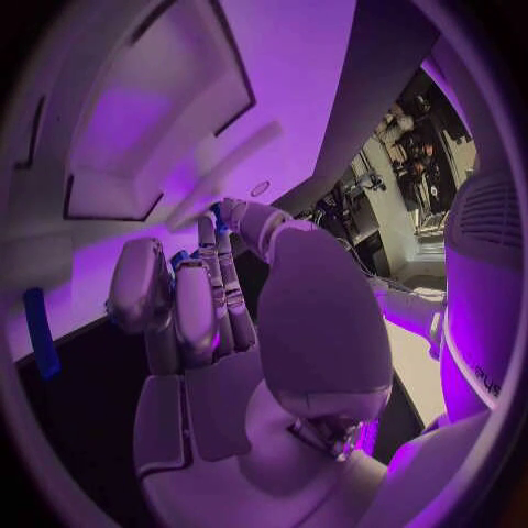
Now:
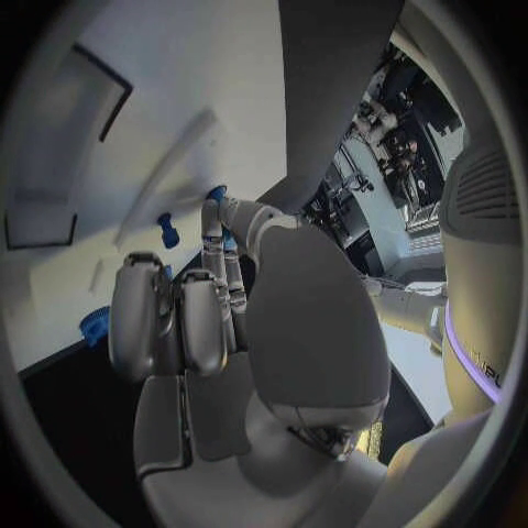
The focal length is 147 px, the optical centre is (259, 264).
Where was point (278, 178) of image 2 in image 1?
[303, 178]
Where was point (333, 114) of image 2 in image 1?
[361, 127]
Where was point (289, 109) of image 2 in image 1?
[330, 124]
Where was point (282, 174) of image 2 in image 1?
[307, 174]
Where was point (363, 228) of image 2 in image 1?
[373, 227]
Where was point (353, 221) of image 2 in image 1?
[364, 220]
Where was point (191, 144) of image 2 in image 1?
[255, 148]
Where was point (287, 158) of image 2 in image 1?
[317, 162]
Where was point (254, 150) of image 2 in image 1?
[296, 155]
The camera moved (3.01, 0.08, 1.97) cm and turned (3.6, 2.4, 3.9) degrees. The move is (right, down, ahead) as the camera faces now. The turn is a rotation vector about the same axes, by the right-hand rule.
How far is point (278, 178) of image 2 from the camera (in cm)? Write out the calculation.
Match in image 1: (303, 178)
Lens distortion: too large to triangulate
Depth by eye ~ 20.8 cm
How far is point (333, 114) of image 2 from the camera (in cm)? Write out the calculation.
Match in image 1: (361, 127)
Lens distortion: too large to triangulate
Depth by eye ~ 13.3 cm
